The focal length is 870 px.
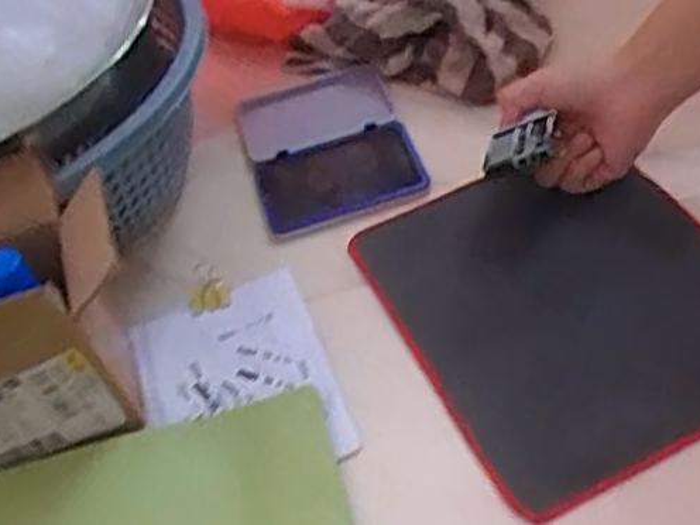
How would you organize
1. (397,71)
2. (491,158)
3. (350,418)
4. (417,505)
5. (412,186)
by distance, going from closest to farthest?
(417,505)
(350,418)
(491,158)
(412,186)
(397,71)

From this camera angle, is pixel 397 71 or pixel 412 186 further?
pixel 397 71

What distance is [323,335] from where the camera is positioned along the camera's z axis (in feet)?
1.86

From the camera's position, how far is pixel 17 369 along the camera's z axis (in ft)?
1.55

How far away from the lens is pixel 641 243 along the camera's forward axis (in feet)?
1.85

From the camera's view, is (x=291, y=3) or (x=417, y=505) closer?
(x=417, y=505)

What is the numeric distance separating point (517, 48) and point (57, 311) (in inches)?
16.50

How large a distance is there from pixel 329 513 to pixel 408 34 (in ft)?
1.29

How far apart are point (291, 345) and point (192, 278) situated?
9.3 centimetres

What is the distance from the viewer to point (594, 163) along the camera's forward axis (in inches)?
23.10

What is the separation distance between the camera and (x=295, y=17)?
0.77 m

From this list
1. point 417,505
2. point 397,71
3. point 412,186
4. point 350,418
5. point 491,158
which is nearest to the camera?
point 417,505

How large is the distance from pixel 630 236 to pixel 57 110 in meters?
0.38

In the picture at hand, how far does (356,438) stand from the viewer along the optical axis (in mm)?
510

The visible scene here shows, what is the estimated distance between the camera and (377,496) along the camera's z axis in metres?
0.48

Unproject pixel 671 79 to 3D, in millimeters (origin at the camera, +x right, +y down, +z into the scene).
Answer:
(203, -116, 543)

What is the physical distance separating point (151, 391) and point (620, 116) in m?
0.35

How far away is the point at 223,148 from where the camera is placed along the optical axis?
70.0 cm

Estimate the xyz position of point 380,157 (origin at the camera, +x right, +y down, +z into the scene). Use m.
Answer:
(0.023, -0.081, 0.670)

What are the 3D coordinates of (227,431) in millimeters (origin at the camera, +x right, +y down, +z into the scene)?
(-72, 99, 518)

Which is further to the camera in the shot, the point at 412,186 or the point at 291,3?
the point at 291,3

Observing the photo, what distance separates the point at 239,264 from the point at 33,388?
17.8 cm

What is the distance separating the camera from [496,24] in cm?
69.2
